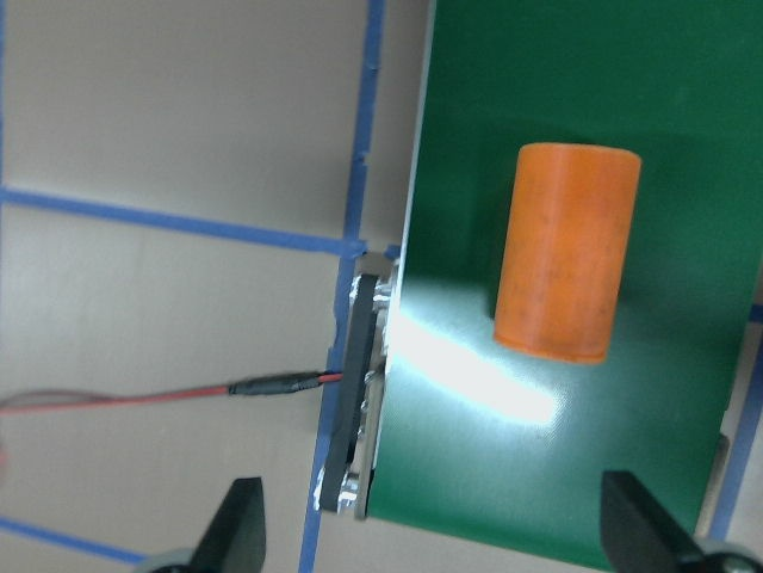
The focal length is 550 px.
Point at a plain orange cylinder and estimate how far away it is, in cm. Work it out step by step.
Pixel: (566, 251)
Edges: (548, 358), (582, 144)
Span in pixels = √((582 − 548)² + (358 − 144)²) = 217 px
Physical span ≈ 8.5 cm
Distance from the camera = focal length × physical span ÷ span in pixels = 550 × 8.5 ÷ 217 = 21.5 cm
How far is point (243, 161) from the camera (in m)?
0.33
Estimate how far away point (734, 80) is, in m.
0.22
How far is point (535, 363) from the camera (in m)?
0.25
